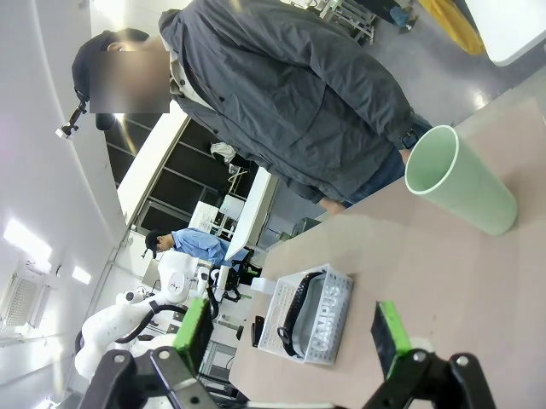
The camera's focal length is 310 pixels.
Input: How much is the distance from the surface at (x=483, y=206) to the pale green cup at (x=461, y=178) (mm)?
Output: about 62mm
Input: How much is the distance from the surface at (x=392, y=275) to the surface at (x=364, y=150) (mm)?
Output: about 313mm
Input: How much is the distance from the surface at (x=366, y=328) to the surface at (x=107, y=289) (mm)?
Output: about 6076mm
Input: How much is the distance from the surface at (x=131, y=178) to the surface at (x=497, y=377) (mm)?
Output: about 5665mm
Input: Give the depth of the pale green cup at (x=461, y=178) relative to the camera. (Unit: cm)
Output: about 28.8cm
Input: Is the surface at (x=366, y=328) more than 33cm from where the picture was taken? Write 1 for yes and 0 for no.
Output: 1
